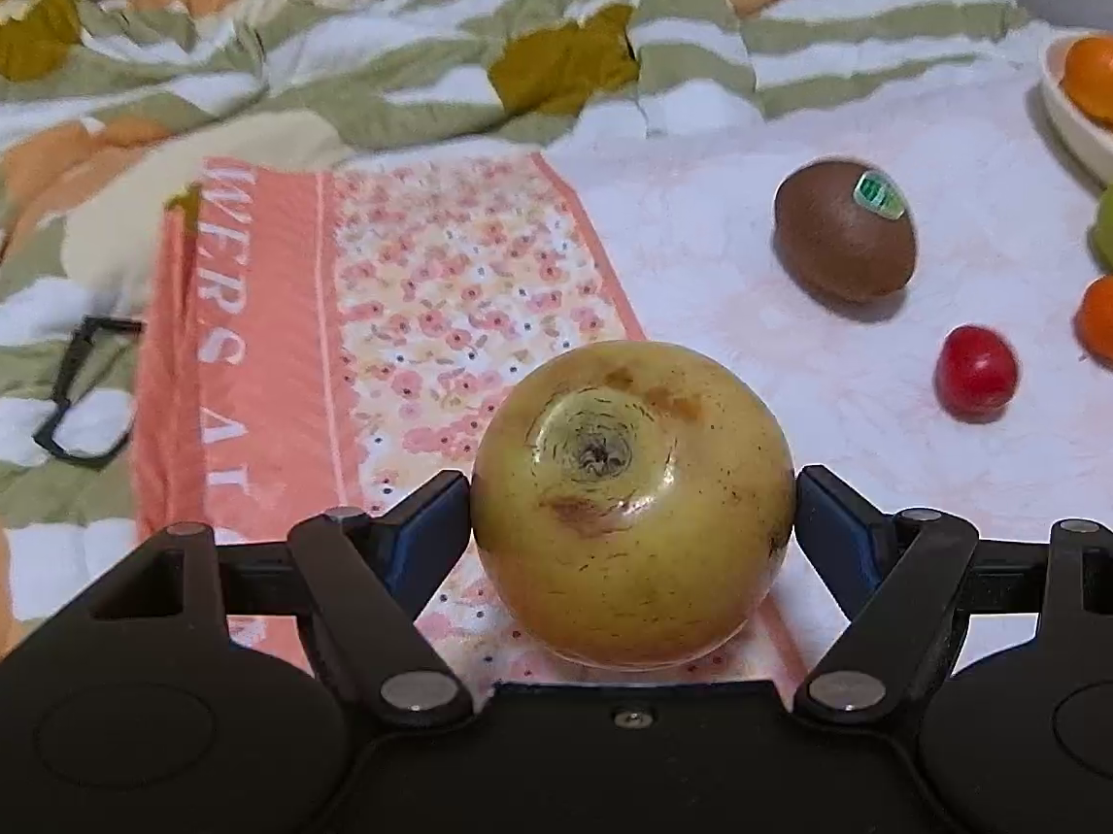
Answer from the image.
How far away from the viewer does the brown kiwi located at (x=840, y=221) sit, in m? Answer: 0.256 m
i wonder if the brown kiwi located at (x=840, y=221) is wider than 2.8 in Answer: no
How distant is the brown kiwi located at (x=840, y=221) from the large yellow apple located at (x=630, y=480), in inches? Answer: 6.5 in
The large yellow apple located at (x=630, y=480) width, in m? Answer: 0.062 m
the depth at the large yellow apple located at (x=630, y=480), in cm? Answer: 12.4 cm
